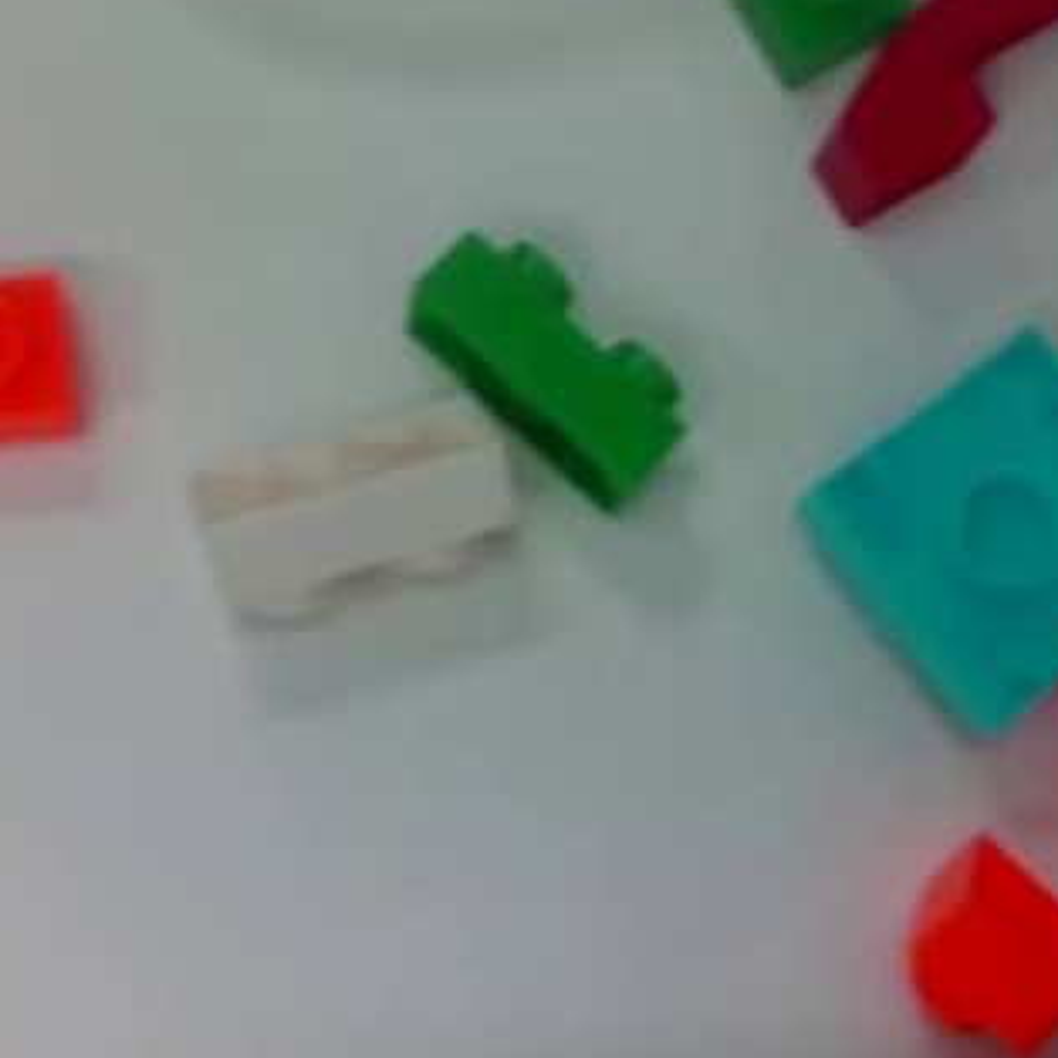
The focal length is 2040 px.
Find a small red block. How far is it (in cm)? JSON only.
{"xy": [995, 944], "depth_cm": 20.6}
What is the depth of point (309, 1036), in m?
0.207
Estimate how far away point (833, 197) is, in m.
0.234
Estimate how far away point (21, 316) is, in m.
0.213
